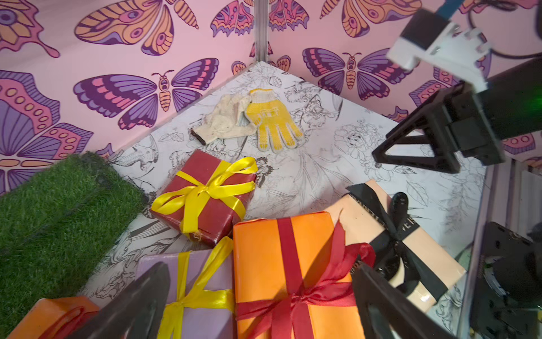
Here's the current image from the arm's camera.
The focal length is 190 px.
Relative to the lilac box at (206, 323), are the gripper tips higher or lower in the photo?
higher
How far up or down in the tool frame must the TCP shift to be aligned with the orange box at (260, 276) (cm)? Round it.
down 13 cm
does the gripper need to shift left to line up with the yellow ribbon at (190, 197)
yes
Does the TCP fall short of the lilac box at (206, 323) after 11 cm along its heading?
no
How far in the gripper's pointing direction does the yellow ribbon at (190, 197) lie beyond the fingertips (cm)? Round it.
approx. 20 cm
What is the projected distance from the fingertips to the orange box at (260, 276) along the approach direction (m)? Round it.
approx. 0.09 m
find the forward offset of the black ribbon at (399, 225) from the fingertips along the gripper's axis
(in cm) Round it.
approx. 17 cm
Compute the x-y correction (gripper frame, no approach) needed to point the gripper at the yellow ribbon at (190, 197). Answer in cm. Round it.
left 12 cm, down 10 cm
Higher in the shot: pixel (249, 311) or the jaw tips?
the jaw tips
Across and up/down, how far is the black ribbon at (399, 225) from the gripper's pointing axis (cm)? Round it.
right 22 cm, down 13 cm
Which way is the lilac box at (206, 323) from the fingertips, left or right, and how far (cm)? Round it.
left 7 cm
